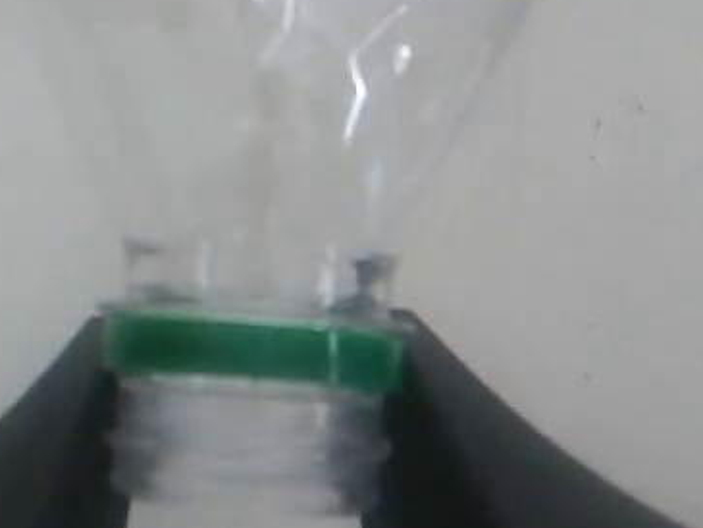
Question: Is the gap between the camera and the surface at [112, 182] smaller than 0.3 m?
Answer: yes

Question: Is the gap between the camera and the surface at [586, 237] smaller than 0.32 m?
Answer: yes

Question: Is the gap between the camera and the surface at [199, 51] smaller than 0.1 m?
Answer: no

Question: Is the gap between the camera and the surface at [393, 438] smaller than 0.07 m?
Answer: no

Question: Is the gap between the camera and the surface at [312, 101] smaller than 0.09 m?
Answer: no

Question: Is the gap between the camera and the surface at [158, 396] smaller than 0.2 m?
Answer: yes

